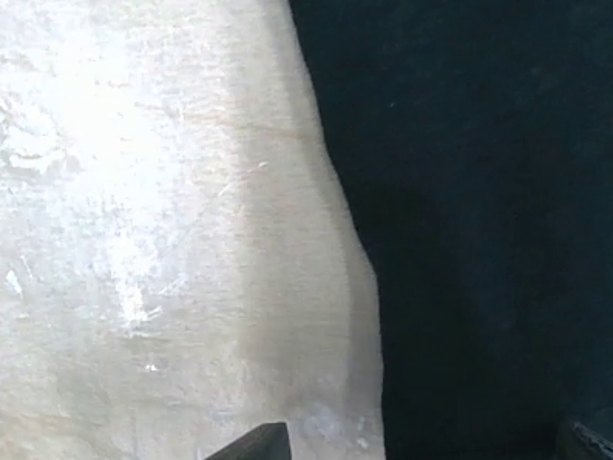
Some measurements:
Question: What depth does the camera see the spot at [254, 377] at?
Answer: 6.4 in

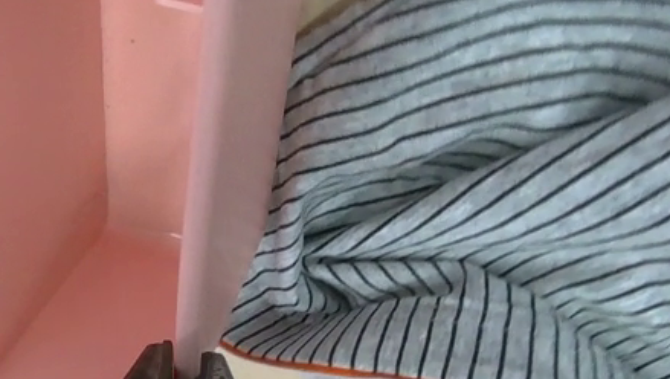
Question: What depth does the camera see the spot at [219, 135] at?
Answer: 4.2 in

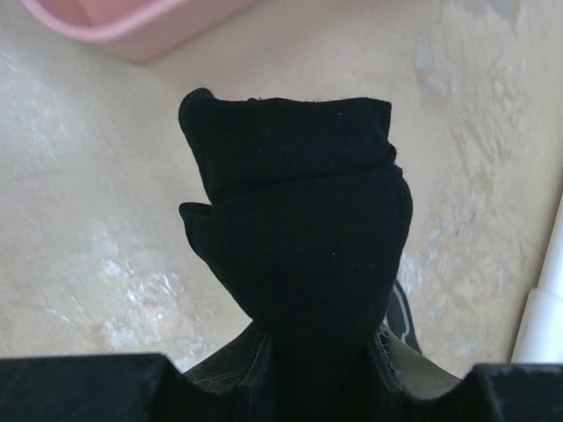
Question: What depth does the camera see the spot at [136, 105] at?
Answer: 10.7 in

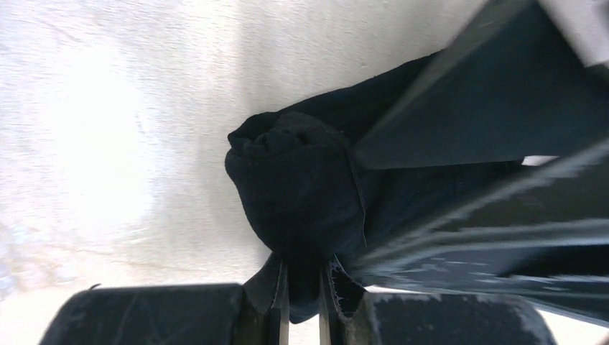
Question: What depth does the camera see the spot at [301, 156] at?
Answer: 4.1 in

